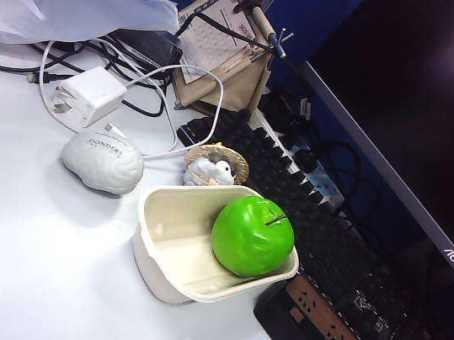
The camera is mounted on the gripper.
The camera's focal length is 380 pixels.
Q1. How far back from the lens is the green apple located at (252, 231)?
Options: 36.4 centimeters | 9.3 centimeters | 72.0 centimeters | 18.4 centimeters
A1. 36.4 centimeters

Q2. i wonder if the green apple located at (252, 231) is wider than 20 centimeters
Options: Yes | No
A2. No

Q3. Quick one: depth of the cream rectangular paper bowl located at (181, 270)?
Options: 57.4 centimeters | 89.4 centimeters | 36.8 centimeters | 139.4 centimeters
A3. 36.8 centimeters

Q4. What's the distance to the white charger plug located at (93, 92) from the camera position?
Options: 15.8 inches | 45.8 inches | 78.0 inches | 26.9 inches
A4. 15.8 inches

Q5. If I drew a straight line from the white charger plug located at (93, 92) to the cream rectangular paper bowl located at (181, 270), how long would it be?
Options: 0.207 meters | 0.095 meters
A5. 0.207 meters

